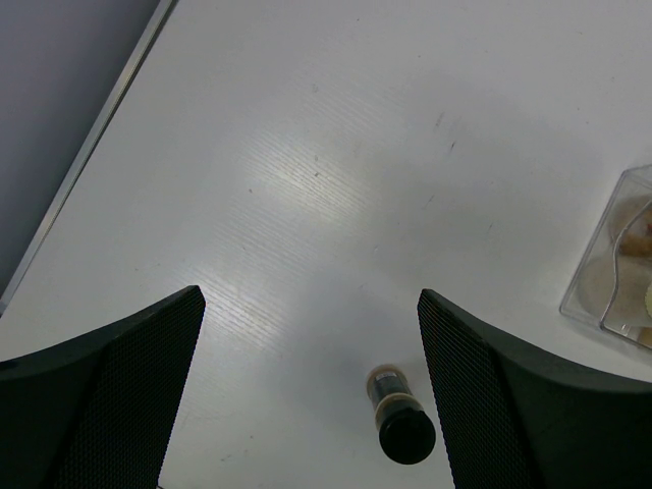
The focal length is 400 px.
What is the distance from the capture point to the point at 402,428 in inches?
11.02

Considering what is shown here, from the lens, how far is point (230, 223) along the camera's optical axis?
1.246 feet

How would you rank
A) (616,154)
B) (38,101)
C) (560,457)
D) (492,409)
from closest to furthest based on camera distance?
(560,457), (492,409), (38,101), (616,154)

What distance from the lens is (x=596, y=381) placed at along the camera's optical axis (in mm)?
66

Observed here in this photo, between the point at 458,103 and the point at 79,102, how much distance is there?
1.194 ft

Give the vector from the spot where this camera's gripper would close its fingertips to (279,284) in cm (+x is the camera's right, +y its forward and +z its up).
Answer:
(-3.7, 23.2, -1.8)

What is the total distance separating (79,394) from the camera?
7.8cm

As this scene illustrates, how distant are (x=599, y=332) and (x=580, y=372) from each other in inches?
15.05

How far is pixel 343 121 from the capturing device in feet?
1.239

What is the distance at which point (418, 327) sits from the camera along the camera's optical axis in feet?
1.253

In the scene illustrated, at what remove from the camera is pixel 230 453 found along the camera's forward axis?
38.6 cm

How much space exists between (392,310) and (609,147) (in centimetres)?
26.0

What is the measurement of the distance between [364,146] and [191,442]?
0.332 m

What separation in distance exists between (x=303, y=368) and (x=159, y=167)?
236 millimetres

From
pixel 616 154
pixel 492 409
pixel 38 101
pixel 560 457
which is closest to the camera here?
pixel 560 457

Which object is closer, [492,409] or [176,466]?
[492,409]

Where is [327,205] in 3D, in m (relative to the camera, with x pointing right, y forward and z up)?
(0.003, 0.379, 0.040)

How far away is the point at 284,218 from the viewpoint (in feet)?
1.245

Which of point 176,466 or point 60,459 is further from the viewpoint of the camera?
point 176,466

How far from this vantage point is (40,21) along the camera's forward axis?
32.6cm

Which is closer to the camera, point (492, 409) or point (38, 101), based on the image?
point (492, 409)

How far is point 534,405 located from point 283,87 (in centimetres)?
36.6

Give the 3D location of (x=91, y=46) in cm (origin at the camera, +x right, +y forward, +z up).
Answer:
(-22.0, 37.1, 18.9)

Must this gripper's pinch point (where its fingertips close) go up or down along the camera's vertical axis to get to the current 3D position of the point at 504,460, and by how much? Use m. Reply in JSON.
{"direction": "down", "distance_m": 0.024}

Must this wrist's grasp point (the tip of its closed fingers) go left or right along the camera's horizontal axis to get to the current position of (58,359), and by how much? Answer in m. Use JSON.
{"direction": "left", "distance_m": 0.049}

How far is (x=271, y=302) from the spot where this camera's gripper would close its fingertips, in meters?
0.239

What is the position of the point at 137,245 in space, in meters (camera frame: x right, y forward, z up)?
(-0.180, 0.381, 0.002)
